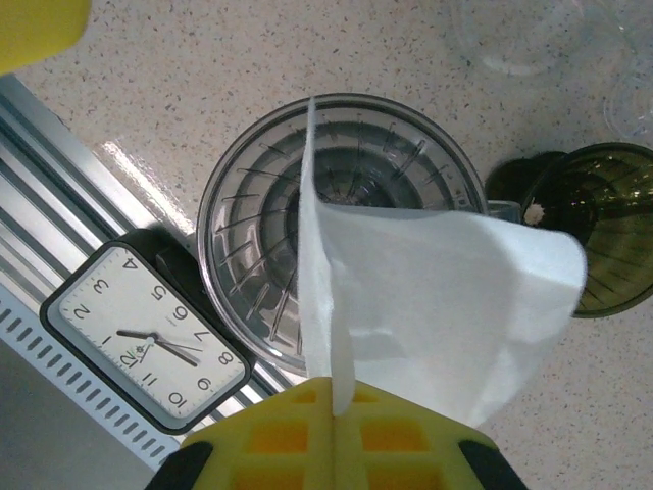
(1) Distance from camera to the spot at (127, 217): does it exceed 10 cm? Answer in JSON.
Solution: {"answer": true}
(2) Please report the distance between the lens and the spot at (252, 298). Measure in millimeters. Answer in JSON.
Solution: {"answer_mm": 160}
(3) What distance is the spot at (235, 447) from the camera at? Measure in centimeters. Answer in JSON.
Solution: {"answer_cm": 6.2}
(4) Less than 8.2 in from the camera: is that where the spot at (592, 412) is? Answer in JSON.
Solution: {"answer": false}
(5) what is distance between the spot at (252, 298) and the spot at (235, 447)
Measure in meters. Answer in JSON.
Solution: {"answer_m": 0.100}
